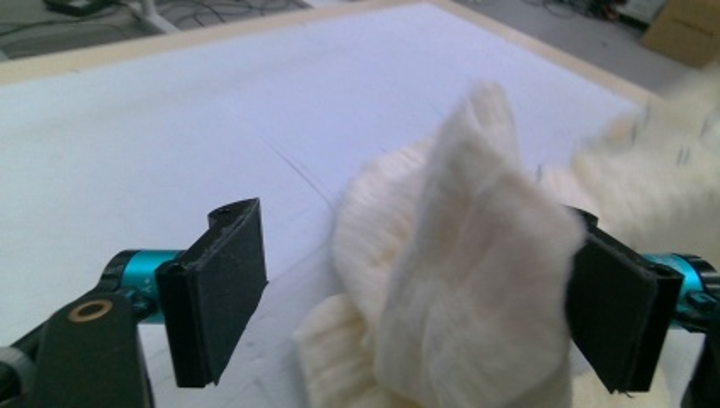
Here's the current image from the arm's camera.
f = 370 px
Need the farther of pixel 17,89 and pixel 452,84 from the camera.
Pixel 452,84

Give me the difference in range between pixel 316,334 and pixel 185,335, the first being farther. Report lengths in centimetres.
8.6 centimeters

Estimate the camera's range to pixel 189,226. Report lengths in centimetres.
18.7 centimeters

